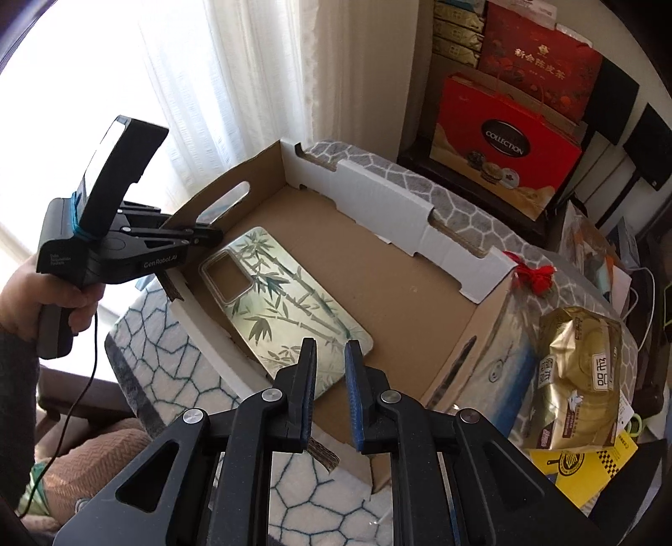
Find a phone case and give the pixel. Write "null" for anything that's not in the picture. (285, 306)
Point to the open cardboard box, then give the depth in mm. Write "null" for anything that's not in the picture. (399, 273), 221 mm
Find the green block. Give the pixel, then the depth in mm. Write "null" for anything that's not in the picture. null
